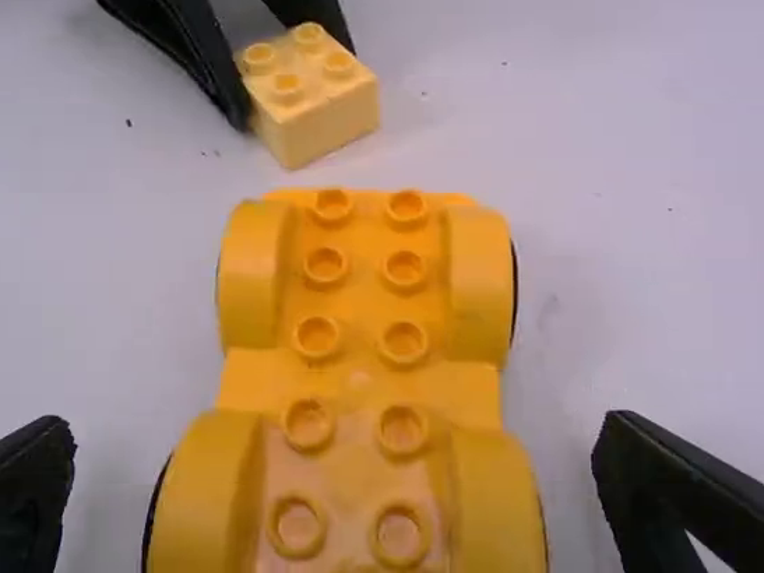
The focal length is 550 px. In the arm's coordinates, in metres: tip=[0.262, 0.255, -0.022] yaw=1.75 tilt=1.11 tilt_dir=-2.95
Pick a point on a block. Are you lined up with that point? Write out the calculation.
Block: at (314, 94)
Where the gripper would land if lowered vertically: (338, 444)
Offset right in the image ≈ -0.005 m
Offset up in the image ≈ 0.095 m
Image right, in the arm's axes = (cos(yaw), sin(yaw)) = (cos(1.75), sin(1.75)) = (-0.178, 0.984)
Image up, in the arm's axes = (-sin(yaw), cos(yaw)) = (-0.984, -0.178)
Move = offset right × image right + offset up × image up = -0.005 × (-0.178, 0.984) + 0.095 × (-0.984, -0.178) = (-0.093, -0.022) m
Goal = tip + move = (0.262, 0.255) + (-0.093, -0.022) = (0.169, 0.233) m
Length of the move = √((-0.093)² + (-0.022)²) = 0.096 m
Lined up (within 0.02 m)? 0.096 ≥ 0.02, so no
